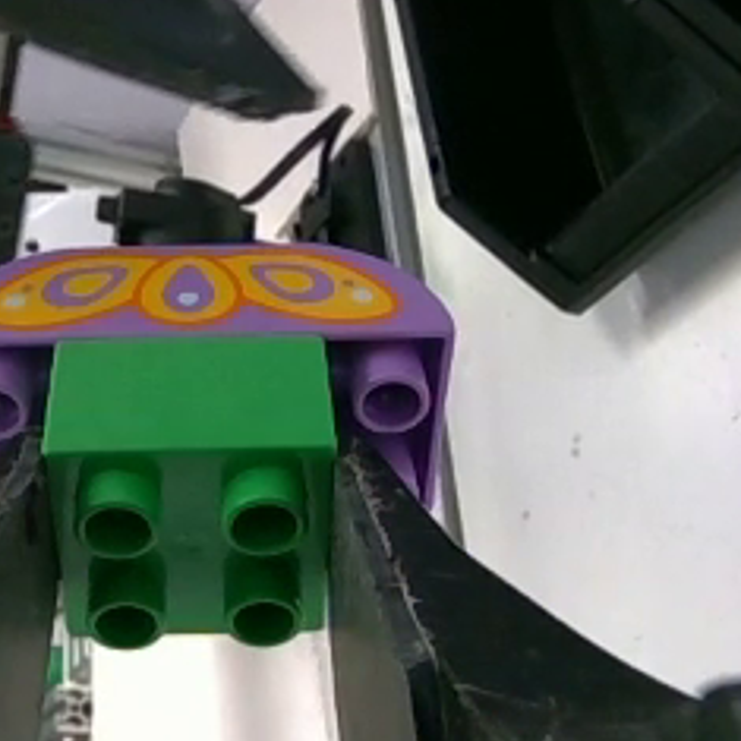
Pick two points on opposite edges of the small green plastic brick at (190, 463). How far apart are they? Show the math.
True span ≈ 3.6 cm
Edge pixels: (190, 338), (190, 632)
Apparent span = 632 − 338 = 294 px
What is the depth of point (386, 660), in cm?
8.3
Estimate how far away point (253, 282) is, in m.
0.16
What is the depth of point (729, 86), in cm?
37.5
